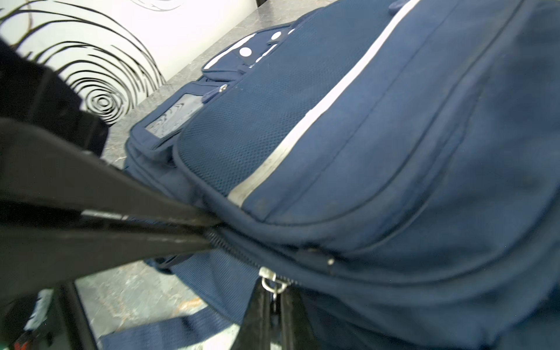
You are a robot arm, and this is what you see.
> depth of the surface at <325, 168>
A. 141 millimetres
B. 85 millimetres
B
> Which has the larger depth value, the surface at <271, 131> or the surface at <287, 286>?
A. the surface at <271, 131>
B. the surface at <287, 286>
A
> farther from camera: the surface at <168, 56> or the surface at <73, 295>?
A. the surface at <73, 295>
B. the surface at <168, 56>
B
> Say the depth of the surface at <399, 146>.
A. 27 millimetres
B. 78 millimetres
C. 38 millimetres
D. 55 millimetres
B
> If I'm looking through this camera, how far away is the surface at <102, 206>?
A. 69 millimetres
B. 121 millimetres
C. 212 millimetres
A
> Distance from the surface at <271, 131> to the surface at <168, 56>?
A. 547 millimetres
B. 252 millimetres
A
> Estimate, in the real 3D scene, the distance from the surface at <287, 286> to the surface at <325, 168>.
A. 89 millimetres
B. 48 millimetres
C. 165 millimetres
D. 26 millimetres
B
